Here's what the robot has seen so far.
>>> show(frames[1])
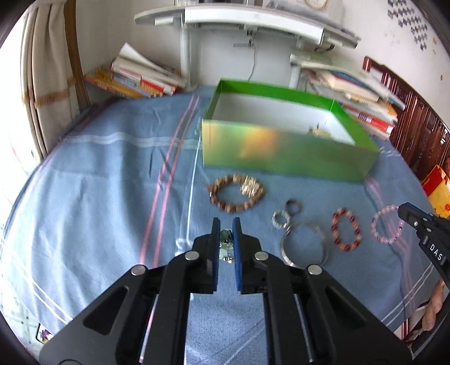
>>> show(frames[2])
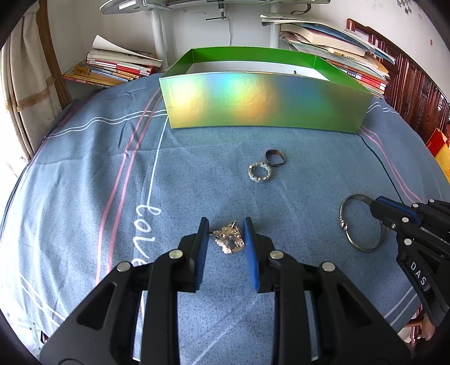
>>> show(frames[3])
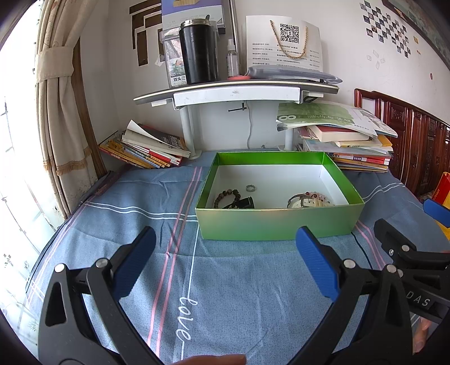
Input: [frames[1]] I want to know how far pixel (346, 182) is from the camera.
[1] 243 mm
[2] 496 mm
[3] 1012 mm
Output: 1
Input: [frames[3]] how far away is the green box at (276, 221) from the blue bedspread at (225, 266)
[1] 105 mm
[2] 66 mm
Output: 1
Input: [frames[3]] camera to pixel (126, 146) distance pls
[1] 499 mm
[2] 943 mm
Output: 1
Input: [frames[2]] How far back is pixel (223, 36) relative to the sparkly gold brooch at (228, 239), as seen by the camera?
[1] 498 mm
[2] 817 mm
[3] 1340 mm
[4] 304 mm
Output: 4
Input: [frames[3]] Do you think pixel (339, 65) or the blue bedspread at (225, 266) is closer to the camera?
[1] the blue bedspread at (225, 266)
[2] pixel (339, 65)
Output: 1
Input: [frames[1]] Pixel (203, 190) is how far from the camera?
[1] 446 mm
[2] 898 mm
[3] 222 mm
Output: 3
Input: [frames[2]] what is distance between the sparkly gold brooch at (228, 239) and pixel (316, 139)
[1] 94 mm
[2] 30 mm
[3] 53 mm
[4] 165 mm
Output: 4
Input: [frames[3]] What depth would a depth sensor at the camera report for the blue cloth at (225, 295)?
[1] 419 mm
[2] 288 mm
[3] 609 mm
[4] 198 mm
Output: 4
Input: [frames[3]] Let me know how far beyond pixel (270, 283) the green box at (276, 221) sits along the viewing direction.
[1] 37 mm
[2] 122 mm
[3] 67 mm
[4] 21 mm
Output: 1
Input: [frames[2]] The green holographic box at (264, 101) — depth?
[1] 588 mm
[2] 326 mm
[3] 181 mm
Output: 3
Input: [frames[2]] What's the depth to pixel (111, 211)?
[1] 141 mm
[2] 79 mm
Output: 1
